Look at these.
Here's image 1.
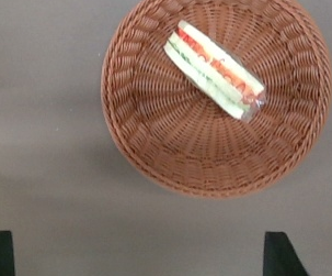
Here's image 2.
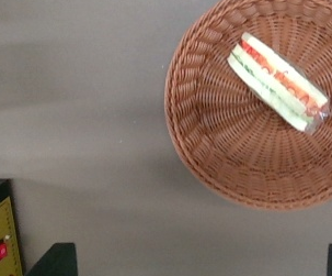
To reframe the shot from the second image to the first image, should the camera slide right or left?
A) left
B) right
B
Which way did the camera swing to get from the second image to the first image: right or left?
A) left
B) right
B
